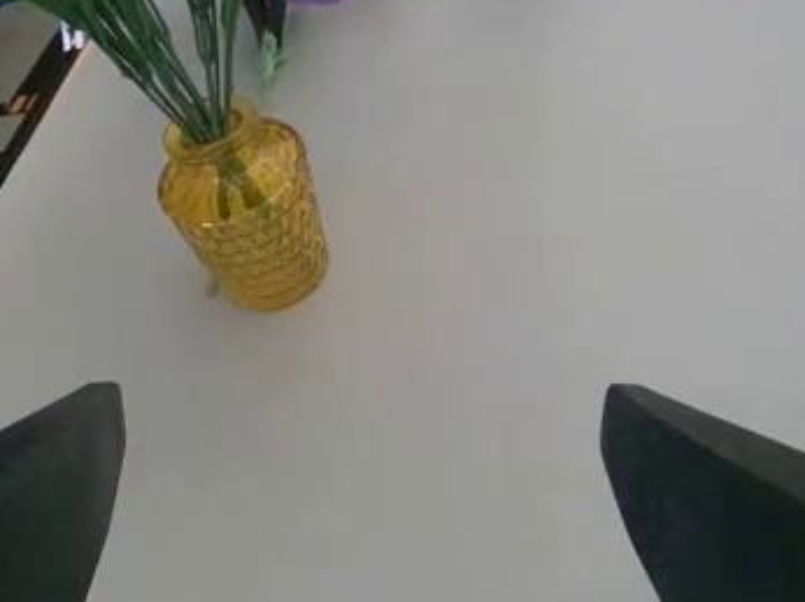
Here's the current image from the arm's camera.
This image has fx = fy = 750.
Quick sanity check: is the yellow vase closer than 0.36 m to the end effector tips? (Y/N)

Y

